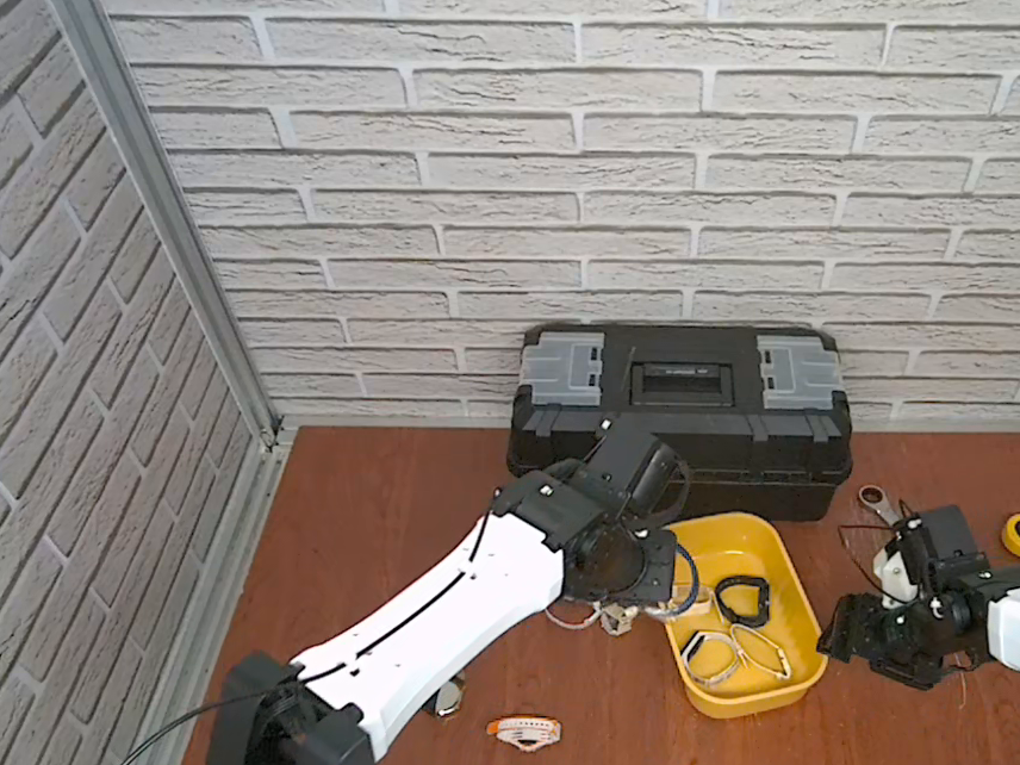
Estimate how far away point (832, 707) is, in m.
0.96
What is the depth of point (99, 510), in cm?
88.8
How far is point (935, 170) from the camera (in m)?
0.98
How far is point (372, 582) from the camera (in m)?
1.07
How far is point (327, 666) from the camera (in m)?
0.48
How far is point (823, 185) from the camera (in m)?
0.99
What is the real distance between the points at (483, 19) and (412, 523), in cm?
59.1
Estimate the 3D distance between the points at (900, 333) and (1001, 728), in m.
0.53
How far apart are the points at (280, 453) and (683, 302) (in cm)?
60.7
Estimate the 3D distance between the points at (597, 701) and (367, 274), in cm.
60.1
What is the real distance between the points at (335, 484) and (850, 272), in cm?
73.1
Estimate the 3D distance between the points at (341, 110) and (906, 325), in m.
0.74
